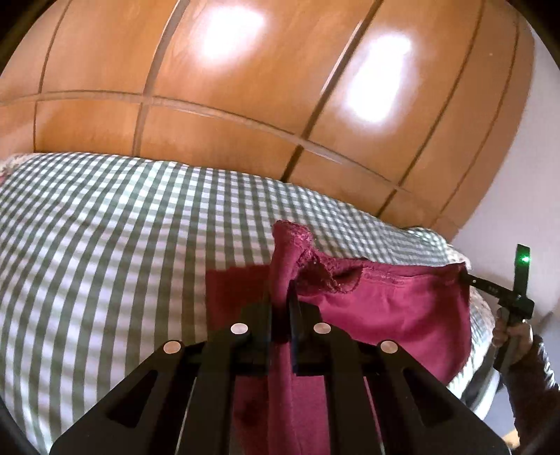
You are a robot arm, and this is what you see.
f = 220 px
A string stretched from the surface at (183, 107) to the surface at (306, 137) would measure 28.8 centimeters.
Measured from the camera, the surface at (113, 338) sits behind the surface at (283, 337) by 4.6 centimeters.
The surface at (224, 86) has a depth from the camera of 35.0 centimeters.
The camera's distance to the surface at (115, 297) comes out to 17.7 centimeters.
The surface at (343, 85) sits 39.5 centimeters from the camera.
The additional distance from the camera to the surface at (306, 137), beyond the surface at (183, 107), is 12.1 centimeters.
